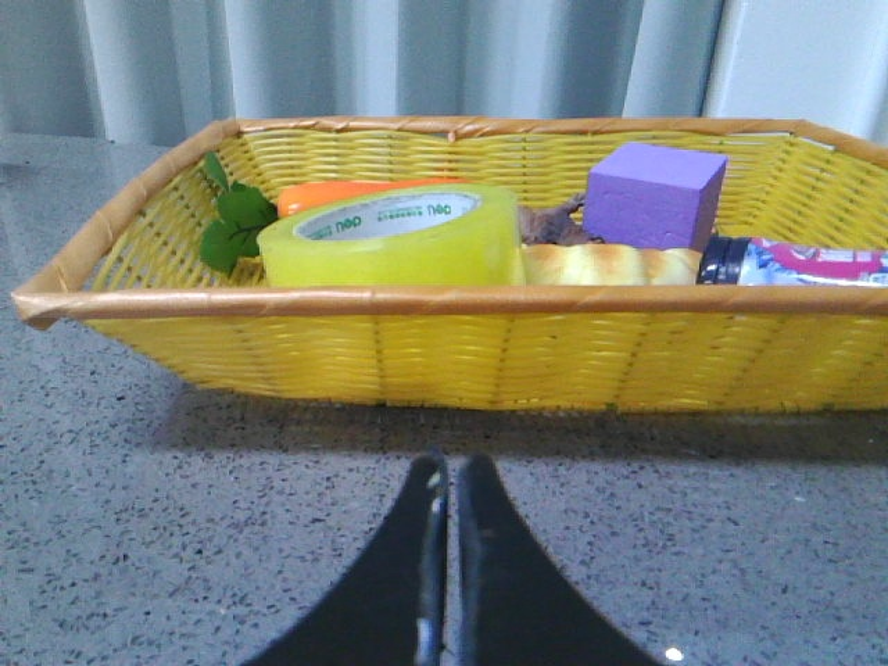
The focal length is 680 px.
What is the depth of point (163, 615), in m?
0.189
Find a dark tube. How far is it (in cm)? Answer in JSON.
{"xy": [798, 261], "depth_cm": 28.9}
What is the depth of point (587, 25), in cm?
60.3
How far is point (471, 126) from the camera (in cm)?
45.9
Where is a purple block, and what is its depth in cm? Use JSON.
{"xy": [655, 190], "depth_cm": 35.9}
